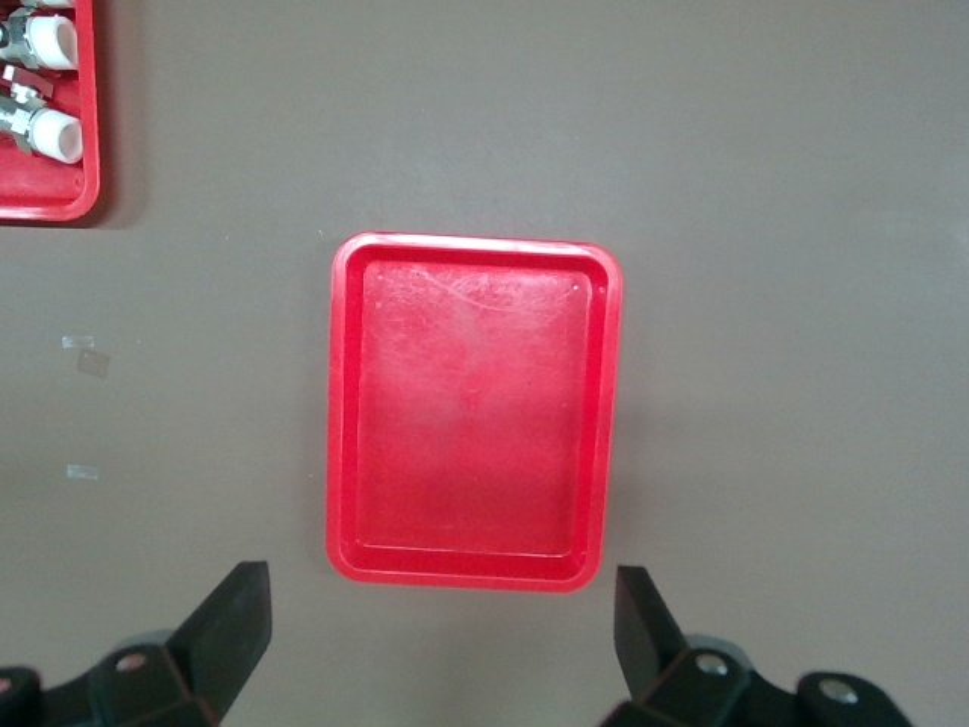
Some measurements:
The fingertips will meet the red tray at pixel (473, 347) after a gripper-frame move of 0.0 in right, 1.2 in up and 16.1 in forward.
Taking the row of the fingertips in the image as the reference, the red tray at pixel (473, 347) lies above it.
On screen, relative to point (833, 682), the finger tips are higher.
